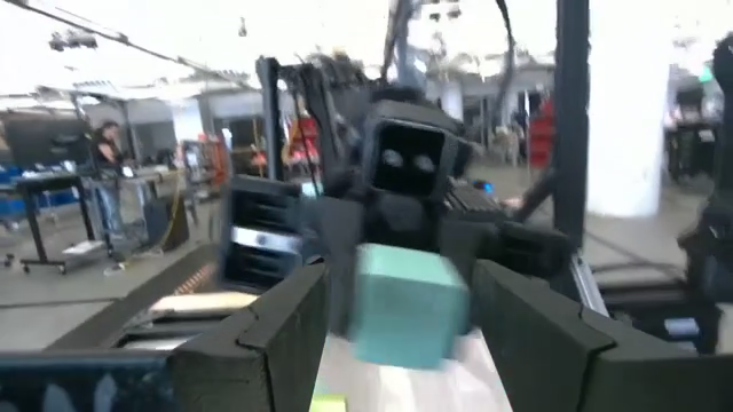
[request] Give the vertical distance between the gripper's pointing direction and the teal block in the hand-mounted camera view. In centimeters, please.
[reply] down: 1.5
